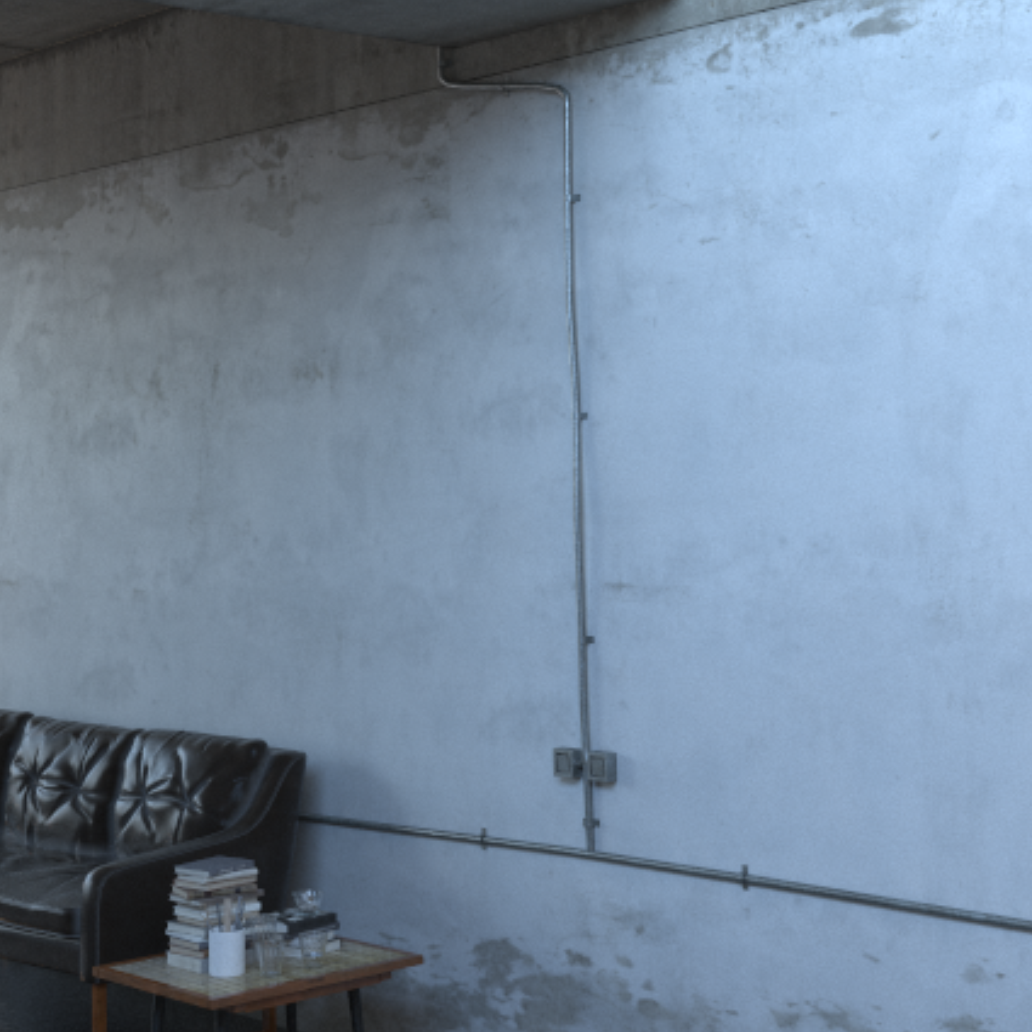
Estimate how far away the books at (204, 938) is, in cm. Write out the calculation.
Endpoints: (168, 934), (250, 940)
Physical size: about 26.1 cm
Size in the image = sqrt((250 - 168)^2 + (940 - 934)^2) = 82 px
Focal length: about 2150 px
Distance = focal length * physical size / size in the image = 2150 * 26.1 / 82 = 684.3 cm
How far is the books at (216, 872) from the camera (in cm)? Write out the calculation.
Endpoints: (174, 871), (258, 871)
Physical size: about 26.8 cm
Size in the image = 258 - 174 = 84 px
Distance = focal length * physical size / size in the image = 2150 * 26.8 / 84 = 686.0 cm
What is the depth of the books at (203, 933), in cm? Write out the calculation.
Endpoints: (166, 925), (248, 933)
Physical size: about 26.2 cm
Size in the image = sqrt((248 - 166)^2 + (933 - 925)^2) = 82 px
Distance = focal length * physical size / size in the image = 2150 * 26.2 / 82 = 687.0 cm
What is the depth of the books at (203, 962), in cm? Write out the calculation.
Endpoints: (165, 958), (245, 968)
Physical size: about 25.3 cm
Size in the image = sqrt((245 - 165)^2 + (968 - 958)^2) = 81 px
Distance = focal length * physical size / size in the image = 2150 * 25.3 / 81 = 671.5 cm
